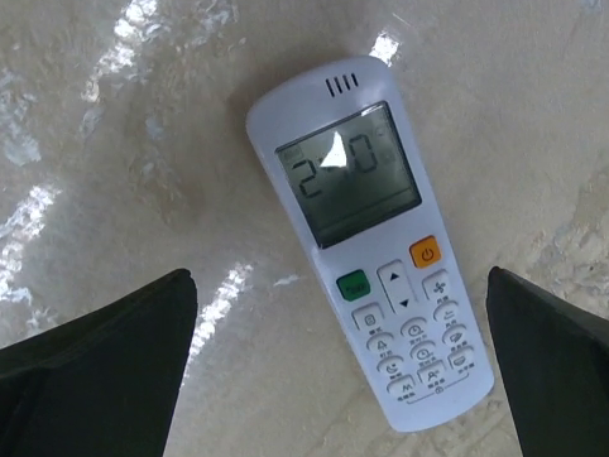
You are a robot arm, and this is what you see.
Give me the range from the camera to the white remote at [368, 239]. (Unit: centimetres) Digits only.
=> 16.0
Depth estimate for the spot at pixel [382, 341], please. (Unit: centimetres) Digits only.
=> 17.5
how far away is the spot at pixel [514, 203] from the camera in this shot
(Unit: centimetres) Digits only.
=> 19.1
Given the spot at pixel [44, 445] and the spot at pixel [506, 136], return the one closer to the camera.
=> spot at pixel [44, 445]
